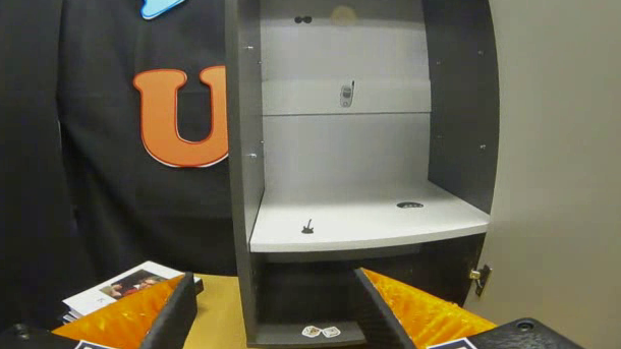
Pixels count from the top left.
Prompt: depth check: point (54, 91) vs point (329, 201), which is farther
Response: point (54, 91)

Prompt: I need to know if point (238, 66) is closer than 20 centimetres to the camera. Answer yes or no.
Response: no

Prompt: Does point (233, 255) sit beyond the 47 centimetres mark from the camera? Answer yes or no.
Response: yes

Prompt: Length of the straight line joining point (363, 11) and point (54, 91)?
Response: 83.6 centimetres

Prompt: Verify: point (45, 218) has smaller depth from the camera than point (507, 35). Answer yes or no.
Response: no

